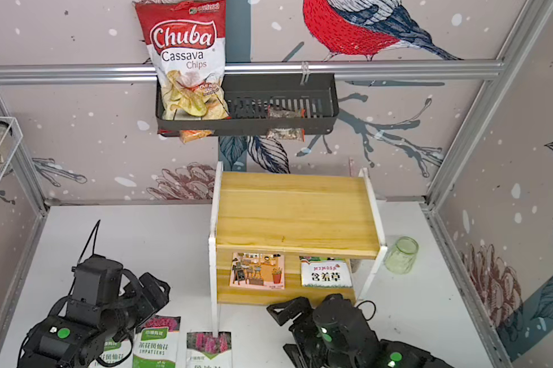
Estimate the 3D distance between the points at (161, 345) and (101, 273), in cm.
42.1
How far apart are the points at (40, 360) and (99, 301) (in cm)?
11.1
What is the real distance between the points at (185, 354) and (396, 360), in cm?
49.0
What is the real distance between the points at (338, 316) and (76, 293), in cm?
37.6
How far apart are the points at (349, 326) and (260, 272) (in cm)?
31.7
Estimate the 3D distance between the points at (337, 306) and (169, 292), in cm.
30.6
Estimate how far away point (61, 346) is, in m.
0.521
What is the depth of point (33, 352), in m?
0.510
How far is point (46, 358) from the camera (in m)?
0.504
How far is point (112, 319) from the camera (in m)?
0.623
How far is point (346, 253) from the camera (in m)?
0.689
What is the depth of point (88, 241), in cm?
59.2
